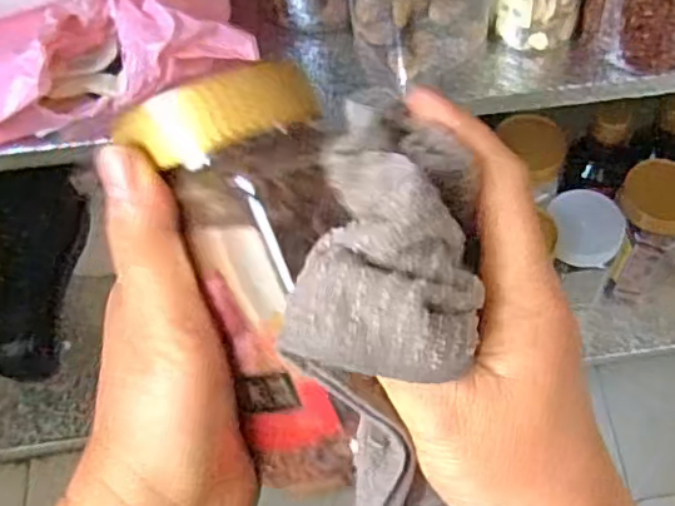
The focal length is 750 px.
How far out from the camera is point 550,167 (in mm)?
642

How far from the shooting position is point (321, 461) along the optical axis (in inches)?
9.46

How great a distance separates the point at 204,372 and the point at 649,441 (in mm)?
648

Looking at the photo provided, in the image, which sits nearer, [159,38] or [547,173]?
[159,38]

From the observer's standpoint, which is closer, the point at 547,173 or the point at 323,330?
the point at 323,330

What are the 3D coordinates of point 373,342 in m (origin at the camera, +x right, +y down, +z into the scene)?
(0.010, 0.023, 0.193)

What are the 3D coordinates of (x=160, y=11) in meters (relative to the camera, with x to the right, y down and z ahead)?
(-0.088, -0.125, 0.411)

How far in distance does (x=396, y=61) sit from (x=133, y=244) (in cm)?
26.6

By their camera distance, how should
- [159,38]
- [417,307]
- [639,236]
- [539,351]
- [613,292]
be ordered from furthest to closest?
[613,292] → [639,236] → [159,38] → [539,351] → [417,307]

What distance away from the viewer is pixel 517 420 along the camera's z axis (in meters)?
0.205

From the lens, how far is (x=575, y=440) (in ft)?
0.689

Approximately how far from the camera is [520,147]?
64.9cm

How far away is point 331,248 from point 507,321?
0.188ft

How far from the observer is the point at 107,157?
0.759 ft

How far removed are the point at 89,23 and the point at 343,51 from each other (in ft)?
0.489

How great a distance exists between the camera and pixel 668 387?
0.769 metres

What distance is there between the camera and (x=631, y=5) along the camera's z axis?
1.385 ft

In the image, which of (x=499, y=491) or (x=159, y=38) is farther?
(x=159, y=38)

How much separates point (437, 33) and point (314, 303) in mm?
309

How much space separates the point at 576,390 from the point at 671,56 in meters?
0.305

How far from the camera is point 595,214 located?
612 millimetres

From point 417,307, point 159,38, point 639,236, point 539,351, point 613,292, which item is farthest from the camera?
point 613,292

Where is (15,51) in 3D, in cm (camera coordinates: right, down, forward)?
(-16.0, -10.3, 41.8)
